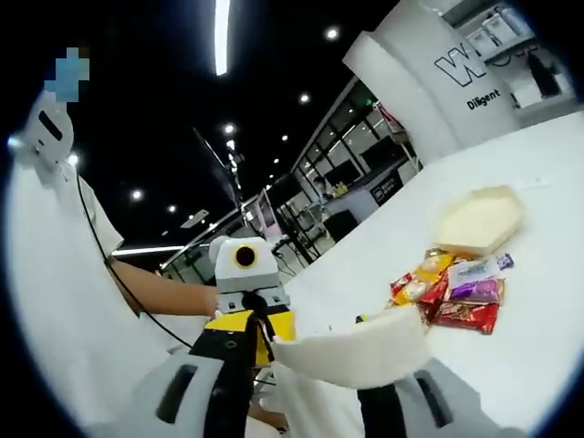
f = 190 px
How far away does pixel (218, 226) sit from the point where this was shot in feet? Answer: 16.5
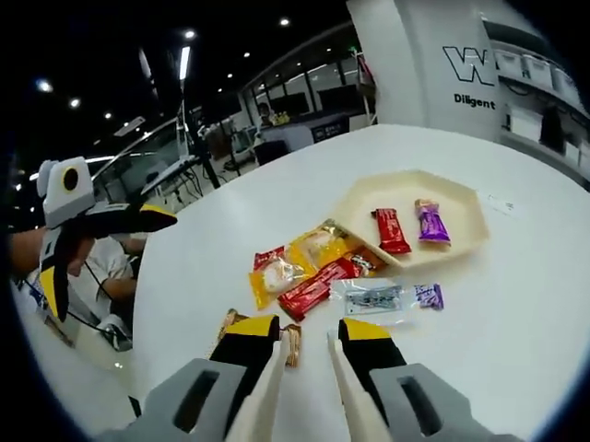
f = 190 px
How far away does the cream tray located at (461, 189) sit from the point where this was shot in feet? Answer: 0.7
